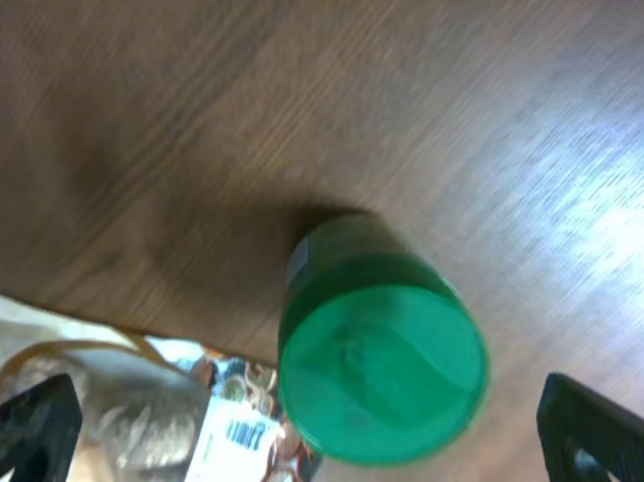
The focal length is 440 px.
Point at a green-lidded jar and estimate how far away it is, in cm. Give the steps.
Location: (384, 351)
Opposite edges: (278, 338), (482, 338)
Size in pixels = 482 − 278 = 204 px
Real size ≈ 6.1 cm
Distance = focal length × real size / size in pixels = 440 × 6.1 / 204 = 13.2 cm
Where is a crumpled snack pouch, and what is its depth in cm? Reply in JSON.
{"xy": [87, 373], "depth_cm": 20.5}
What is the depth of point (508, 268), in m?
0.214
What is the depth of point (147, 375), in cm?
21.3
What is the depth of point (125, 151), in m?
0.194
